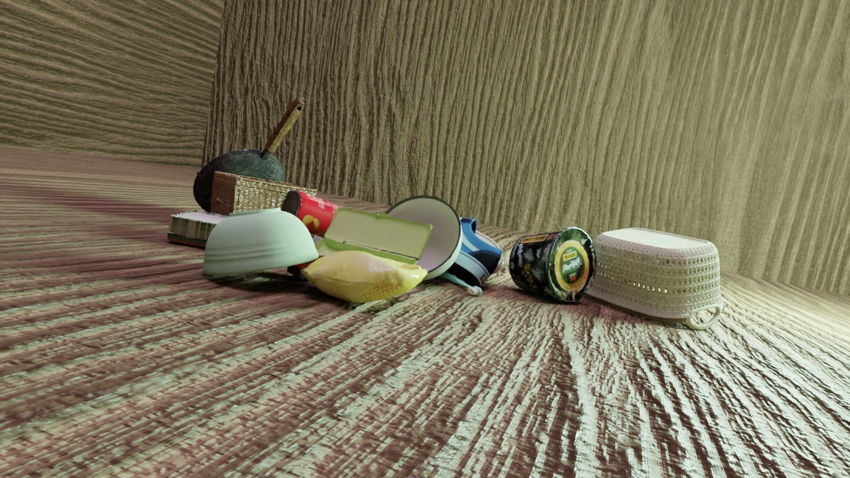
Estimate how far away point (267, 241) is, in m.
0.774
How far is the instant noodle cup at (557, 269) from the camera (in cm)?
111.5
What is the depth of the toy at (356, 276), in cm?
81.1
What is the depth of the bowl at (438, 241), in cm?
104.6
